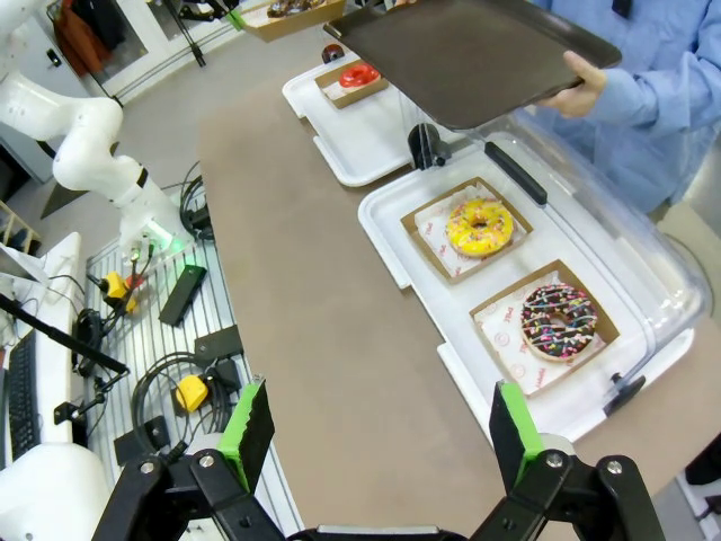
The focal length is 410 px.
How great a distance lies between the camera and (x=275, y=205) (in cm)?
72.2

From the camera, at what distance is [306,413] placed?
507 mm

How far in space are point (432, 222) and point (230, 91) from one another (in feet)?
9.469

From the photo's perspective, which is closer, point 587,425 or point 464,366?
point 587,425

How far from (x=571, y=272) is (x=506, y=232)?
0.341 feet

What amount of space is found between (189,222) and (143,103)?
11.129 feet

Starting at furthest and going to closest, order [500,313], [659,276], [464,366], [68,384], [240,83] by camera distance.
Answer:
[240,83] > [68,384] > [500,313] > [464,366] > [659,276]

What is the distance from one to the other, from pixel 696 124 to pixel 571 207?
36.3 cm

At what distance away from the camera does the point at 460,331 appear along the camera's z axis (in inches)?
19.69

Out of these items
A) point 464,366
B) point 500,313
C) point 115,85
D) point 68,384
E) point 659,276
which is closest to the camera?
point 659,276

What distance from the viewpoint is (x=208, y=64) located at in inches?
132.12

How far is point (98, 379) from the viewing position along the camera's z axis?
0.735 metres

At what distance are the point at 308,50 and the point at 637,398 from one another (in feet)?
10.737

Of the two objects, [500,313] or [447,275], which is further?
[447,275]

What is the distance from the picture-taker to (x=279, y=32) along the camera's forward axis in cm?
49.3

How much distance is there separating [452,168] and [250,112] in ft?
1.882

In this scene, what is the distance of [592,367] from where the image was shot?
0.427 meters

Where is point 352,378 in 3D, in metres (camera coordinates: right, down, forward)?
(-0.012, 0.126, 0.517)

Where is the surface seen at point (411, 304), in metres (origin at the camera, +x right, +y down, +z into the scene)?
(0.068, 0.033, 0.547)

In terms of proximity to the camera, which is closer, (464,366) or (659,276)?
(659,276)

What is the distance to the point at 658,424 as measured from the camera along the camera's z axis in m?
0.374

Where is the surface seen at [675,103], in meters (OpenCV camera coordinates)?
(0.425, -0.240, 0.396)

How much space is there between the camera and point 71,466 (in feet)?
0.991
